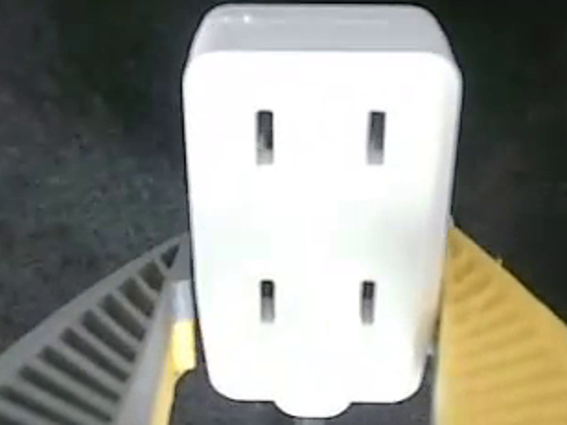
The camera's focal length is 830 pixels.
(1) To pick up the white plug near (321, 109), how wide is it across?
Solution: 1.3 inches.
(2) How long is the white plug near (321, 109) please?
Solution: 2.3 inches.
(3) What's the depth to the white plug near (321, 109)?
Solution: 3.9 inches.
